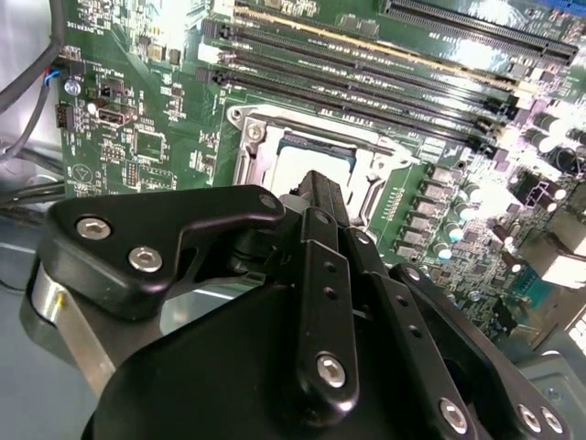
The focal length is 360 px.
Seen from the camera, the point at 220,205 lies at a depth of ten centimetres.
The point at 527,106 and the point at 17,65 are twenty-seven centimetres apart.
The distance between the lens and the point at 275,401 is six centimetres.
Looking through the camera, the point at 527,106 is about seventeen centimetres away.
